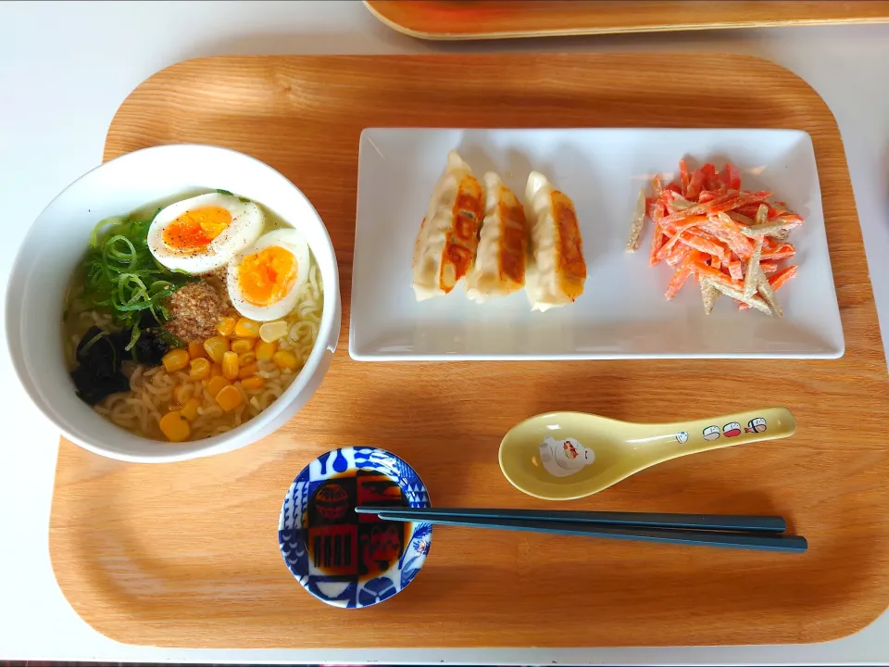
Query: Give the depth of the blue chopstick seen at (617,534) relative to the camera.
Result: approximately 38.2 centimetres
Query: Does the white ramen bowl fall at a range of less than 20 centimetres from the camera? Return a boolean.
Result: false
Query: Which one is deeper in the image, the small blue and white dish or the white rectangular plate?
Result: the white rectangular plate
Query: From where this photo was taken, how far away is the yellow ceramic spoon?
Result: approximately 41.6 centimetres
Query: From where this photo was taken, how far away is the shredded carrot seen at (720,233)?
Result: approximately 43.5 centimetres
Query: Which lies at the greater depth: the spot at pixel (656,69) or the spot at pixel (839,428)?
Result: the spot at pixel (656,69)
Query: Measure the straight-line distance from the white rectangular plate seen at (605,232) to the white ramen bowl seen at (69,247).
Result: approximately 29.2 centimetres
